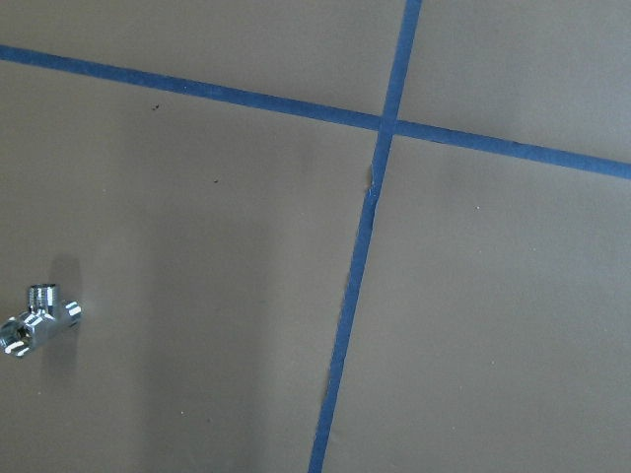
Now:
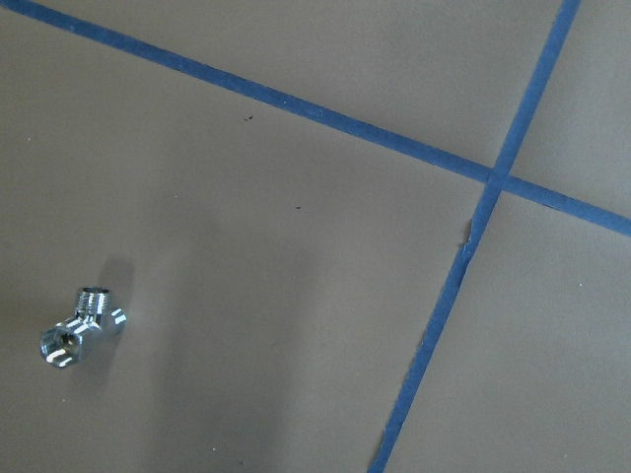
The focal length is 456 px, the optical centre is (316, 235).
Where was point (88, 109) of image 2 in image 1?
[8, 125]
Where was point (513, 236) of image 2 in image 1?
[410, 174]
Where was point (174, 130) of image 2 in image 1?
[90, 130]
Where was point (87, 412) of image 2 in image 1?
[62, 400]
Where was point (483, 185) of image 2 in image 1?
[376, 133]
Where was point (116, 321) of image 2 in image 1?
[71, 313]
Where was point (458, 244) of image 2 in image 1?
[364, 190]
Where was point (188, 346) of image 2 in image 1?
[141, 324]
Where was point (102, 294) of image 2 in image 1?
[49, 287]
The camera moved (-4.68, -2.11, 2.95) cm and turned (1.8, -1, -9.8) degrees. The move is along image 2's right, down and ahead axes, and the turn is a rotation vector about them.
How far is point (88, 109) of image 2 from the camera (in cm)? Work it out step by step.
In image 1: (8, 125)
Lens distortion: small
With the camera's turn undone = (8, 125) rotated by (-1.8, 1, 9.8) degrees = (43, 92)
Shift in x = 43 − 88 = -45 px
Pixels from centre = 43 − 316 = -273 px
Depth = (focal length × move right − pixels from centre × move ahead) ÷ shift = (456 × (-4.68) − (-273) × 2.95) ÷ (-45) = (-2134.08 − (-805.35)) ÷ (-45) = -1328.73 ÷ (-45) = 29.5 cm
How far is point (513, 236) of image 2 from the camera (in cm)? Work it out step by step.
In image 1: (410, 174)
Lens distortion: small
With the camera's turn undone = (410, 174) rotated by (-1.8, 1, 9.8) degrees = (426, 206)
Shift in x = 426 − 513 = -87 px
Pixels from centre = 426 − 316 = 110 px
Depth = (focal length × move right − pixels from centre × move ahead) ÷ shift = (456 × (-4.68) − 110 × 2.95) ÷ (-87) = (-2134.08 − 324.5) ÷ (-87) = -2458.58 ÷ (-87) = 28.3 cm
